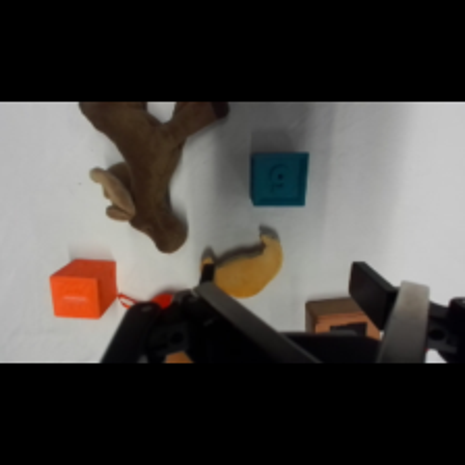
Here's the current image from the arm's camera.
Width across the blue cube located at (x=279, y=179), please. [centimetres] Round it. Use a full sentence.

Edge to edge, the blue cube located at (x=279, y=179) spans 6cm.

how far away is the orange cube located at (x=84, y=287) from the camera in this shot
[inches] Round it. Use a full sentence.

The orange cube located at (x=84, y=287) has a depth from the camera of 12in.

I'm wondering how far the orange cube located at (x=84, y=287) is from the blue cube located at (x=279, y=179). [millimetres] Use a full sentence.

Measured in 3D, the distance from the blue cube located at (x=279, y=179) to the orange cube located at (x=84, y=287) is 257mm.

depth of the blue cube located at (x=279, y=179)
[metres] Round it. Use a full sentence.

Looking through the camera, the blue cube located at (x=279, y=179) is about 0.27m away.

